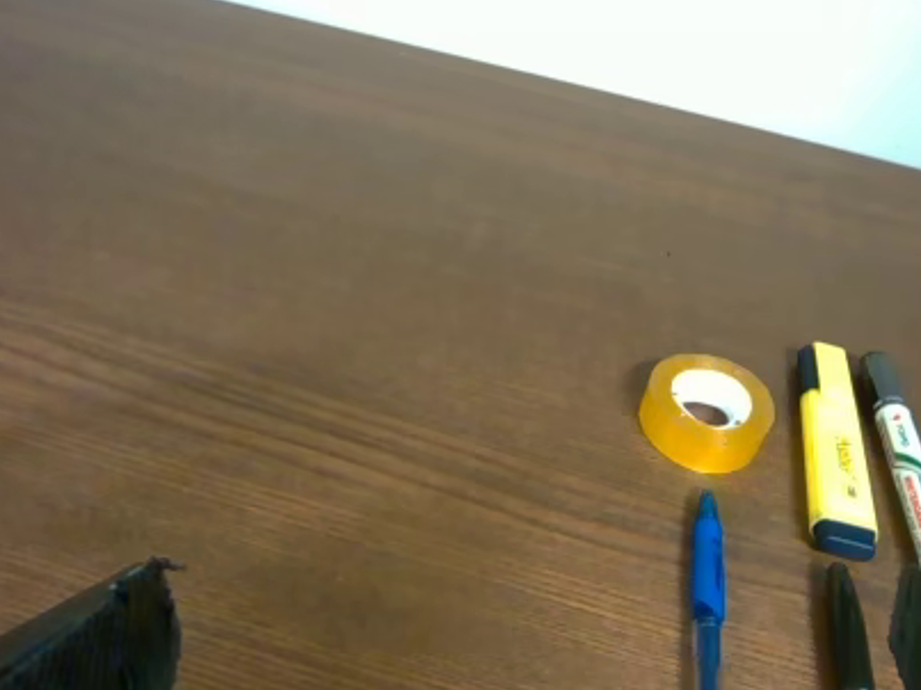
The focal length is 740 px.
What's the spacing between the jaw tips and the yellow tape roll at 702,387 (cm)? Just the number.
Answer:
24.8
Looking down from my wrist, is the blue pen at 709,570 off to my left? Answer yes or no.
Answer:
No.
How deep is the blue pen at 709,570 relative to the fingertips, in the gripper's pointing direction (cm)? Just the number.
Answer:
13.4
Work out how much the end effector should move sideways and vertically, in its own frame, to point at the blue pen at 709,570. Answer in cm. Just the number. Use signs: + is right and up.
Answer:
5.9, -11.6
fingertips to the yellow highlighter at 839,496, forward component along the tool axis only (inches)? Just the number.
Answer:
6.7
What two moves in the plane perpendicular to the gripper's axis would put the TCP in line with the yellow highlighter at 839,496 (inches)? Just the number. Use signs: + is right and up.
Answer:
4.6, -4.4
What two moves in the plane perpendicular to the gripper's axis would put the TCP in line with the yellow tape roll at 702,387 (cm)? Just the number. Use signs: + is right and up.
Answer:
7.0, -8.9
